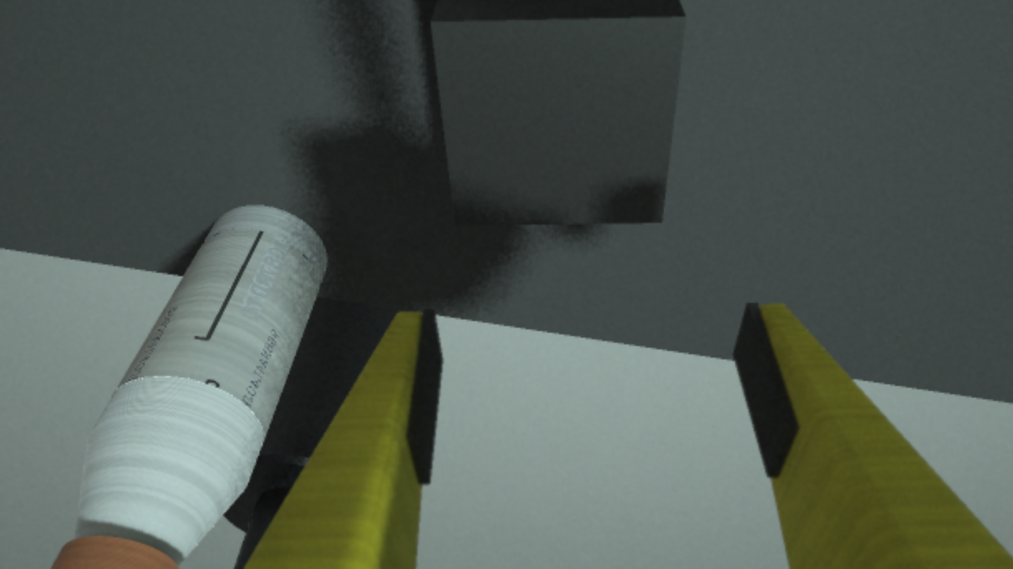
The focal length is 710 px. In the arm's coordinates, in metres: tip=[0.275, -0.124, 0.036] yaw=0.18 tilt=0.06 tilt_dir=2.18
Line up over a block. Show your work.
Block: pixel (558, 94)
Going straight down, the gripper lands at: (577, 159)
Error right in the image ≈ -0.005 m
Error up in the image ≈ 0.018 m
Image right, in the arm's axes = (cos(yaw), sin(yaw)) = (cos(0.18), sin(0.18)) = (0.984, 0.179)
Image up, in the arm's axes = (-sin(yaw), cos(yaw)) = (-0.179, 0.984)
Move = error right · image right + error up · image up = -0.005 · (0.984, 0.179) + 0.018 · (-0.179, 0.984) = (-0.008, 0.017) m
Goal = tip + move = (0.275, -0.124) + (-0.008, 0.017) = (0.267, -0.107) m
Length of the move = √((-0.008)² + 0.017²) = 0.019 m
Already lined up (within 0.02 m)? 0.019 < 0.02, so yes
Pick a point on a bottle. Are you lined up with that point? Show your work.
Bottle: pixel (197, 395)
Going straight down, the gripper lands at: (577, 159)
Error right in the image ≈ -0.110 m
Error up in the image ≈ -0.058 m
Image right, in the arm's axes = (cos(yaw), sin(yaw)) = (cos(0.18), sin(0.18)) = (0.984, 0.179)
Image up, in the arm's axes = (-sin(yaw), cos(yaw)) = (-0.179, 0.984)
Move = error right · image right + error up · image up = -0.110 · (0.984, 0.179) + (-0.058) · (-0.179, 0.984) = (-0.098, -0.077) m
Goal = tip + move = (0.275, -0.124) + (-0.098, -0.077) = (0.177, -0.201) m
Length of the move = √((-0.098)² + (-0.077)²) = 0.125 m
Lined up (within 0.02 m)? 0.125 ≥ 0.02, so no
